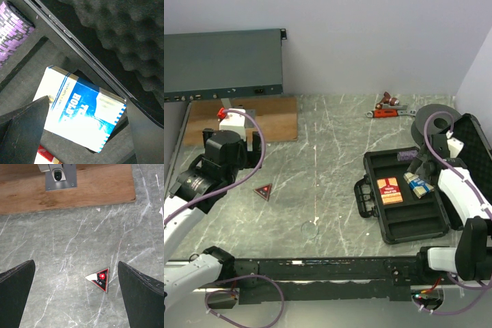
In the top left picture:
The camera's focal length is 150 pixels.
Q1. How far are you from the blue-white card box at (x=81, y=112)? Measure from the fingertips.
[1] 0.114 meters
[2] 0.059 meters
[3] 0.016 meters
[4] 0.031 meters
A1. 3

